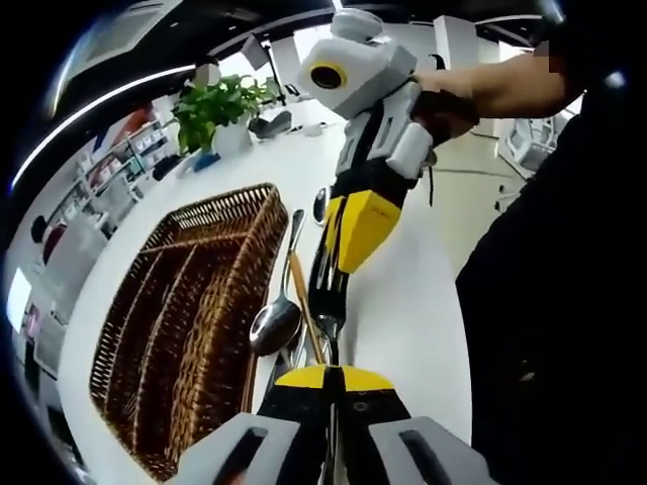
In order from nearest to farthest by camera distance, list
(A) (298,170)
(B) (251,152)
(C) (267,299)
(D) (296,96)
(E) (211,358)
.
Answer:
1. (E) (211,358)
2. (C) (267,299)
3. (A) (298,170)
4. (B) (251,152)
5. (D) (296,96)

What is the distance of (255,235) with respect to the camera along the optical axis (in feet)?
0.649

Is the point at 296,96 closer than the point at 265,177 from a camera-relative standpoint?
No

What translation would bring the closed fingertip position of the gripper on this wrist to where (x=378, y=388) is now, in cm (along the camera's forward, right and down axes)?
(-4.9, 2.0, 0.1)

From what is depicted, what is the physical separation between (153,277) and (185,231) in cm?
13.7

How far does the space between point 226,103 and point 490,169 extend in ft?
7.065

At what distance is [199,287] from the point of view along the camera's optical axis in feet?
0.689

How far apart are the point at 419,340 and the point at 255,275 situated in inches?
6.16

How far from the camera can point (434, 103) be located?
0.100m

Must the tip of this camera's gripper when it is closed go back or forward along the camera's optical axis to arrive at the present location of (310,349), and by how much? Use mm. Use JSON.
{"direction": "forward", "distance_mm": 38}

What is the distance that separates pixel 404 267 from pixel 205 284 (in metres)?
0.224

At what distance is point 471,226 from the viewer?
1.139m

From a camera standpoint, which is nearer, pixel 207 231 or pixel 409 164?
pixel 409 164

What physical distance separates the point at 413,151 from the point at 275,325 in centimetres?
15.1

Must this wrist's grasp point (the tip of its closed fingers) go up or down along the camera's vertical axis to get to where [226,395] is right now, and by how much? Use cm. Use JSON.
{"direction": "down", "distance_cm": 5.2}

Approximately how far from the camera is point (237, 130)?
55.4cm

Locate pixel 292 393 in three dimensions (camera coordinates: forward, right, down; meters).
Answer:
(0.070, -0.017, 0.050)

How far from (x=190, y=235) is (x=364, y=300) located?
313mm

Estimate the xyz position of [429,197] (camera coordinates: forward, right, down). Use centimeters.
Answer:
(26.3, 12.7, -8.8)

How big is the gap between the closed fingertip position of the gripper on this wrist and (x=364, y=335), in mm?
48

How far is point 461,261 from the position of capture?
101.3 cm

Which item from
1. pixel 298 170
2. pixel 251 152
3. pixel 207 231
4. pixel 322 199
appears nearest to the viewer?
pixel 322 199

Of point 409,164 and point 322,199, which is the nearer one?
point 409,164

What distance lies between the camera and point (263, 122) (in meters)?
0.606

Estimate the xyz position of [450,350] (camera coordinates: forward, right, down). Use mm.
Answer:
(141, 90, 69)

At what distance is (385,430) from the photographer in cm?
4.7

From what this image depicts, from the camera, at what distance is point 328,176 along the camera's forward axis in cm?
34.4
